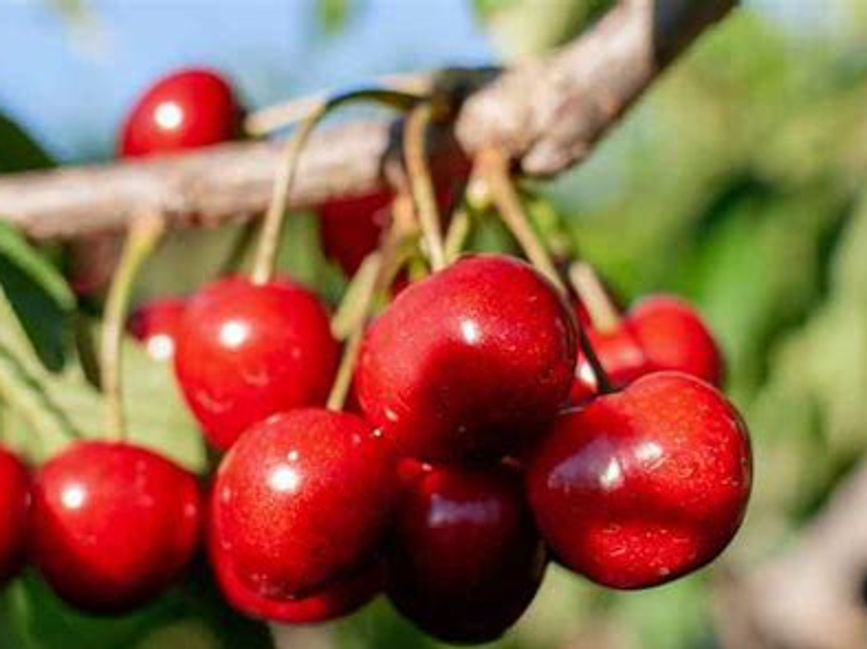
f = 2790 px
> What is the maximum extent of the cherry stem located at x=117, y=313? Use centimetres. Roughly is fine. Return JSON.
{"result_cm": 3}
